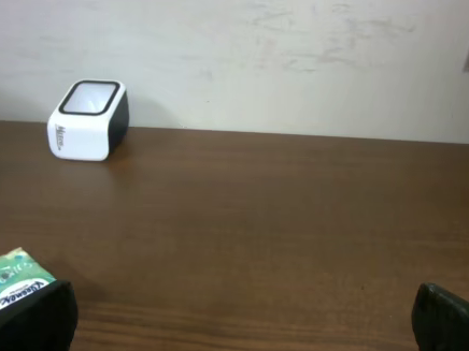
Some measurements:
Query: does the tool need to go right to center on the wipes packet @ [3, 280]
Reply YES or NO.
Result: NO
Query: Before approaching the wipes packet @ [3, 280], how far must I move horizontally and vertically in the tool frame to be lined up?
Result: left by 0.188 meters; down by 0.118 meters
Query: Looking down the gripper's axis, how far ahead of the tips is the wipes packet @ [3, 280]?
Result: 0.137 meters
